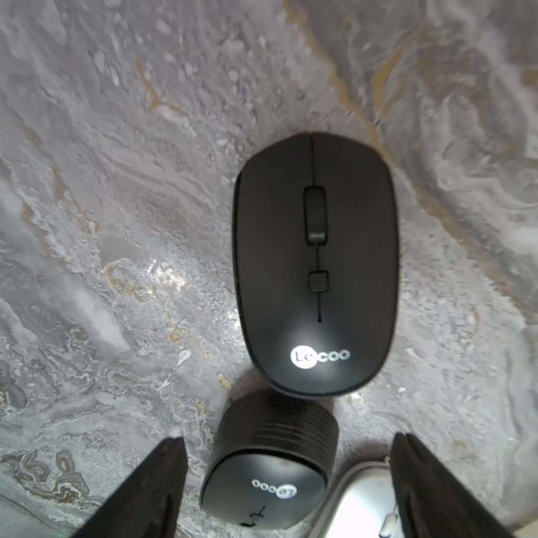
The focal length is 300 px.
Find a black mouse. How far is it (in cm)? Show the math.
Pixel: (315, 215)
Edge pixels: (234, 267), (398, 262)
Size in the image = sqrt((398 - 234)^2 + (267 - 262)^2) = 164 px
Actual size: about 5.5 cm
Distance = focal length * actual size / size in the image = 300 * 5.5 / 164 = 10.1 cm
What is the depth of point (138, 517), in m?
0.066
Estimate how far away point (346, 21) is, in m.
0.093
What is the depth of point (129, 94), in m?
0.101
